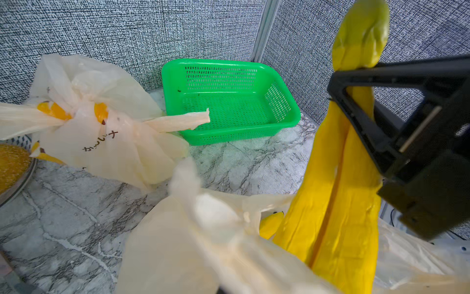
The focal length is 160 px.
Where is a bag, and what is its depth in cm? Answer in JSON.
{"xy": [98, 124], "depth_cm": 20.5}
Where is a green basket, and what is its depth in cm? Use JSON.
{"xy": [243, 93], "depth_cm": 60.4}
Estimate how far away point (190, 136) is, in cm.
36.5
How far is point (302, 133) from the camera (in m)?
0.59
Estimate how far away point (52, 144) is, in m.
0.20
